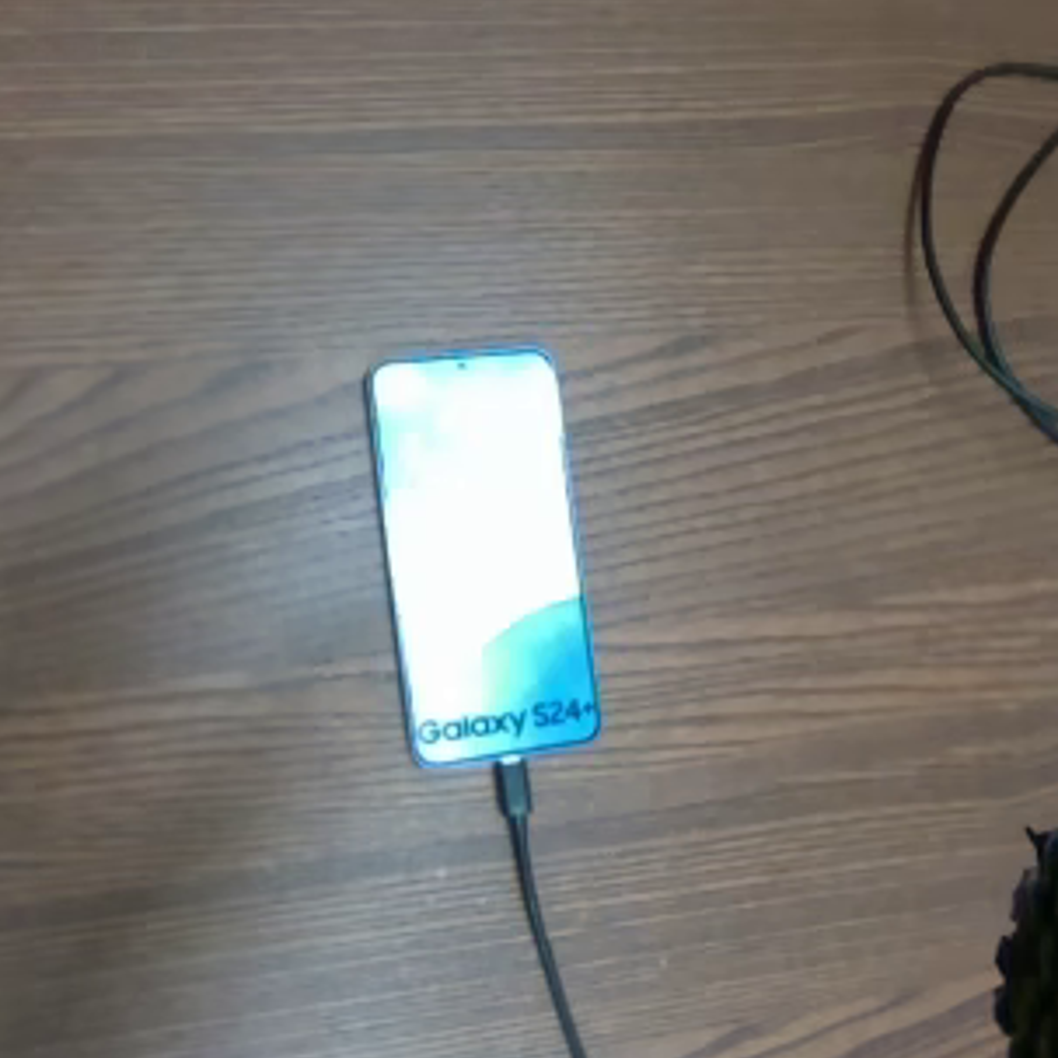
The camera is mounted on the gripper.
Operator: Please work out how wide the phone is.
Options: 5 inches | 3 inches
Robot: 3 inches
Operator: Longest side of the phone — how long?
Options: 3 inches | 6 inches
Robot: 6 inches
